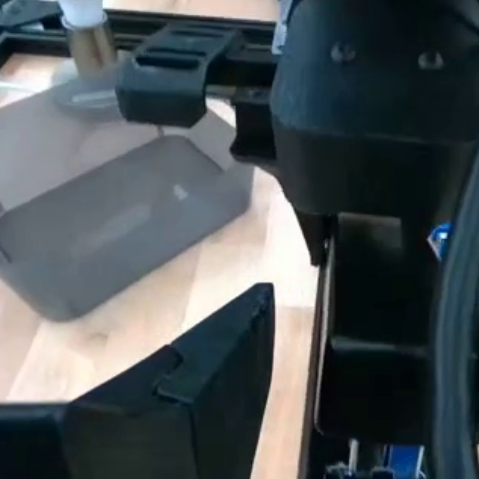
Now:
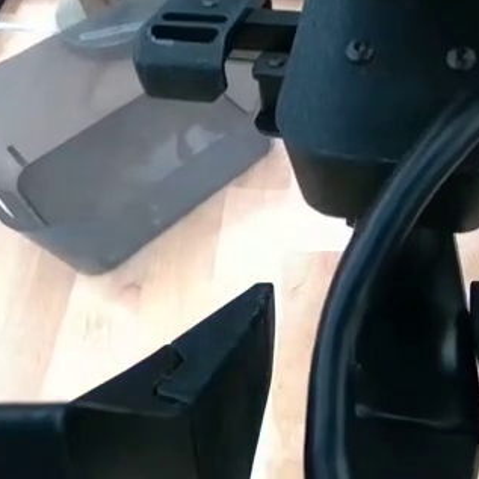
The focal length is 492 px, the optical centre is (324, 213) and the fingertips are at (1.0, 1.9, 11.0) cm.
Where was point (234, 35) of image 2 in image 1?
[215, 68]
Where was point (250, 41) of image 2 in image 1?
[228, 77]
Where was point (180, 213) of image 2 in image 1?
[153, 266]
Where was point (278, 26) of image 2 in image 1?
[255, 63]
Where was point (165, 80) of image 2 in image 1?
[146, 103]
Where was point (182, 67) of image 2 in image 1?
[164, 92]
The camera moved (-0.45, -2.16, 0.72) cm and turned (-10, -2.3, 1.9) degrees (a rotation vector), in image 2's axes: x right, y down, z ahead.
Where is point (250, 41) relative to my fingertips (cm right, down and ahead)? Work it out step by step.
In image 1: (228, 77)
Lens distortion: small
Corrected for the turn = (228, 77) rotated by (10, 2.3, -1.9) degrees = (237, -16)
Shift in y = -16 - 41 = -57 px
Pixels from centre = -16 - 213 = -229 px
Depth = (focal length * move down - pixels from centre * move ahead) / shift = (492 * (-2.16) - (-229) * 0.72) / (-57) = (-1062.72 - (-164.88)) / (-57) = -897.84 / (-57) = 15.8 cm
Right of the camera = (x - centre x) * depth / focal length = (250 - 324) * 15.8 / 492 = -2.4 cm
Down from the camera = (y - centre y) * depth / focal length = (41 - 213) * 15.8 / 492 = -5.5 cm
Offset = (right, down, depth) - fingertips = (-2.4, -5.5, 15.8) - (1.0, 1.9, 11.0) = (-3.4, -7.4, 4.8) cm
Between the fingers? no
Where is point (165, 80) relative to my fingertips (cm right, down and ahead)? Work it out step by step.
In image 1: (146, 103)
Lens distortion: small
Corrected for the turn = (146, 103) rotated by (10, 2.3, -1.9) degrees = (154, 17)
Shift in y = 17 - 80 = -63 px
Pixels from centre = 17 - 213 = -196 px
Depth = (focal length * move down - pixels from centre * move ahead) / shift = (492 * (-2.16) - (-196) * 0.72) / (-63) = (-1062.72 - (-141.12)) / (-63) = -921.6 / (-63) = 14.6 cm
Right of the camera = (x - centre x) * depth / focal length = (165 - 324) * 14.6 / 492 = -4.7 cm
Down from the camera = (y - centre y) * depth / focal length = (80 - 213) * 14.6 / 492 = -3.9 cm
Offset = (right, down, depth) - fingertips = (-4.7, -3.9, 14.6) - (1.0, 1.9, 11.0) = (-5.7, -5.8, 3.6) cm
Between the fingers? no
